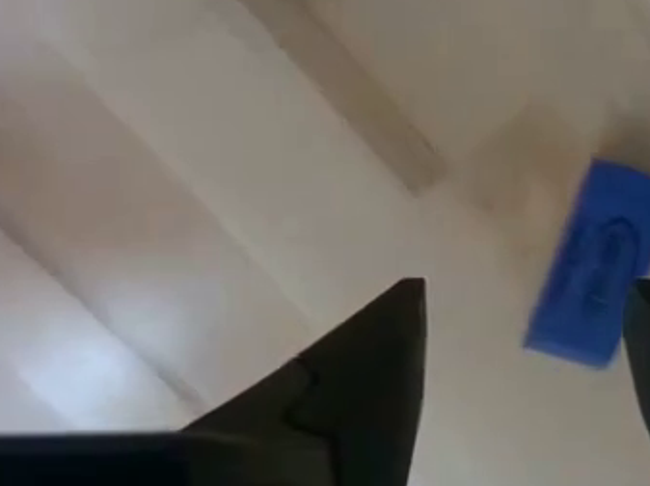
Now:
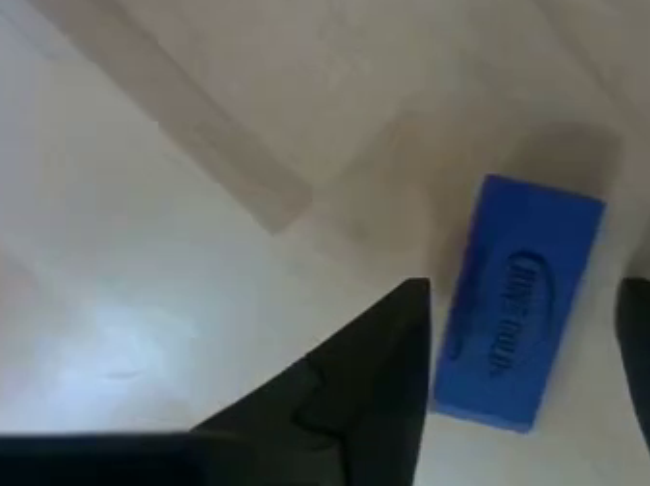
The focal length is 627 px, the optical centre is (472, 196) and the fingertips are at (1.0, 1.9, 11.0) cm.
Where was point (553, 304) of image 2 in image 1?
[637, 261]
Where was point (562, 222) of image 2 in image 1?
[648, 198]
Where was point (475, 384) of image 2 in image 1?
[575, 320]
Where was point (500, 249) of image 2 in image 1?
[599, 216]
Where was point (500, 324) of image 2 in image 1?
[594, 275]
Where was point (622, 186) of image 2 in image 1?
out of view
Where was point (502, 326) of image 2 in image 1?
[595, 277]
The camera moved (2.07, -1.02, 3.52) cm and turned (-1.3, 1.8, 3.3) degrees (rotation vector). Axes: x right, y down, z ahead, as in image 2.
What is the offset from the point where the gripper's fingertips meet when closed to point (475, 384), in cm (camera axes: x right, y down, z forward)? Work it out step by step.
Match in image 1: (575, 320)
Lens distortion: small
Corrected for the turn = (575, 320) rotated by (1.3, -1.8, -3.3) degrees = (561, 299)
Parallax in x = 561 - 475 = 86 px
Pixels from centre = 561 - 472 = 89 px
Depth = (focal length * move right - pixels from centre * move ahead) / parallax = (627 * 2.07 - 89 * 3.52) / 86 = (1297.89 - 313.28) / 86 = 984.61 / 86 = 11.4 cm
Right of the camera = (x - centre x) * depth / focal length = (475 - 472) * 11.4 / 627 = 0.1 cm
Down from the camera = (y - centre y) * depth / focal length = (384 - 196) * 11.4 / 627 = 3.4 cm
Offset = (right, down, depth) - fingertips = (0.1, 3.4, 11.4) - (1.0, 1.9, 11.0) = (-0.9, 1.5, 0.4) cm
Is that point where the fingertips would close? maybe
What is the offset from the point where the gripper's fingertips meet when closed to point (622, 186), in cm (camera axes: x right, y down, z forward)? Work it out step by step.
Match in image 1: out of view, so can't triangulate
Depth by eye ~ 11.3 cm
Right of the camera = (x - centre x) * depth / focal length = (622 - 472) * 11.3 / 627 = 2.7 cm
Down from the camera = (y - centre y) * depth / focal length = (186 - 196) * 11.3 / 627 = -0.2 cm
Offset = (right, down, depth) - fingertips = (2.7, -0.2, 11.3) - (1.0, 1.9, 11.0) = (1.7, -2.1, 0.3) cm
Is that point where the fingertips would close? no
